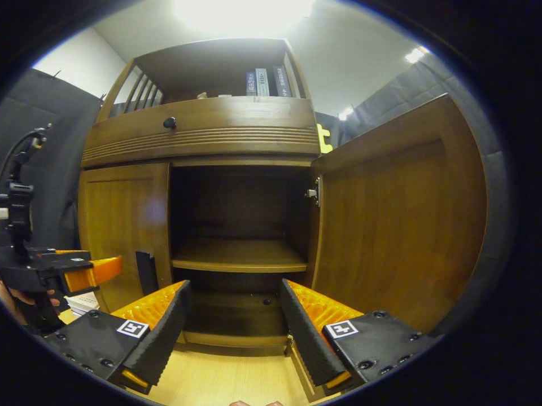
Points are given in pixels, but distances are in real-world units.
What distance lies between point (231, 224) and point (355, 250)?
1.621ft

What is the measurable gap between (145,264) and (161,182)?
0.172 metres

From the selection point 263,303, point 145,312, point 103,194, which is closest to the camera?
point 145,312

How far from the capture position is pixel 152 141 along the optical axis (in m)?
0.268

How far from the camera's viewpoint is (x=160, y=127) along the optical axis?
0.887ft

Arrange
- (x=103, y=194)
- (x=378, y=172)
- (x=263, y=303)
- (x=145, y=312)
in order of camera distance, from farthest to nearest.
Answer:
(x=263, y=303), (x=103, y=194), (x=378, y=172), (x=145, y=312)

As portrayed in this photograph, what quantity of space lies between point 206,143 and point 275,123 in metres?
0.131

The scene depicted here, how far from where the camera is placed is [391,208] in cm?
13.9

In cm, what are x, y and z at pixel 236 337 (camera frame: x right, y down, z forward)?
(-6.9, 40.0, 34.4)

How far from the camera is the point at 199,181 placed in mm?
602

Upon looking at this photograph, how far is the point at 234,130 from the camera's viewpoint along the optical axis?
292 millimetres

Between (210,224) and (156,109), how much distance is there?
46.3 centimetres

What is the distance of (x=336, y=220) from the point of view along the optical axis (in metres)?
0.244

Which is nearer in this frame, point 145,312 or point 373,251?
point 145,312

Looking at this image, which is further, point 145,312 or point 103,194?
point 103,194

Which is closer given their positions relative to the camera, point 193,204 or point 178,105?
point 178,105

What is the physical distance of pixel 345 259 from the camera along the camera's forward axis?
210 millimetres

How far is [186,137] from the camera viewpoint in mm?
279

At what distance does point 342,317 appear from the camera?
7.9 centimetres

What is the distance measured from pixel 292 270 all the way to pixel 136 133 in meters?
0.441

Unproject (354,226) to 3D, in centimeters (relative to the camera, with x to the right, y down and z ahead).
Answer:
(10.1, 3.1, 19.9)

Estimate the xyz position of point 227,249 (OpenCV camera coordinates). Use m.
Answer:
(-0.106, 0.134, 0.434)

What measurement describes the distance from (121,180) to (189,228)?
380 millimetres
